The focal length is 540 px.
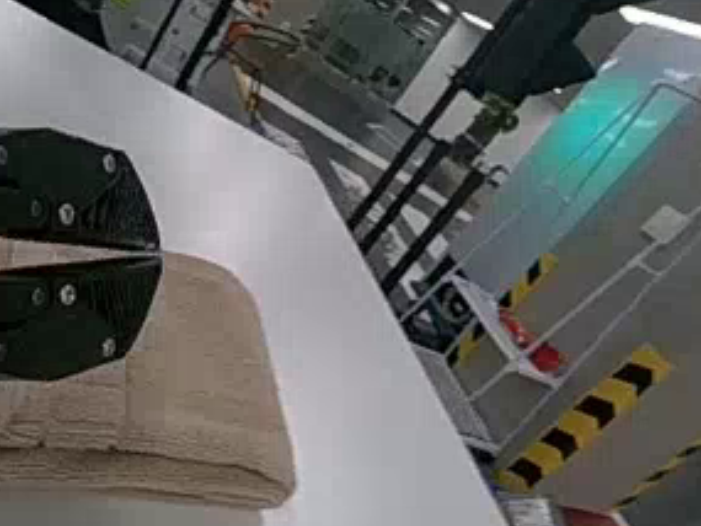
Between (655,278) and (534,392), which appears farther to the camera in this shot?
(534,392)

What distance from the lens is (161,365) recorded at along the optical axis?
0.303 meters

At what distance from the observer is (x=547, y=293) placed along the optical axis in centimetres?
239.0

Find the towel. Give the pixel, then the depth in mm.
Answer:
(193, 389), 304 mm

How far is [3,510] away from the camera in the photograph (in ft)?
0.721

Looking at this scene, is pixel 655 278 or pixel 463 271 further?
pixel 463 271

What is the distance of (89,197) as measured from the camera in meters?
0.163

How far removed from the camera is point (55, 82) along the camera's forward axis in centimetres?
58.3

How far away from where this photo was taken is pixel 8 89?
1.648 ft

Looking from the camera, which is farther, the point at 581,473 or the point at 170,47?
the point at 170,47

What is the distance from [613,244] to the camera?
2227 millimetres

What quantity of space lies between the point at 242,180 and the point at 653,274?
72.42 inches

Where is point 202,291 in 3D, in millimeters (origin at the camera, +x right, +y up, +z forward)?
(-108, -20, 388)

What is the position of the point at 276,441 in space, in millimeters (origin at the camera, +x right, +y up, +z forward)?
(-44, -106, 319)

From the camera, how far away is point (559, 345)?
2.211m

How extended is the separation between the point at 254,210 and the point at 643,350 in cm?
180.3

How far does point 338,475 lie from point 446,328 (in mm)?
2450

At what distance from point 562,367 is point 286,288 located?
1902mm
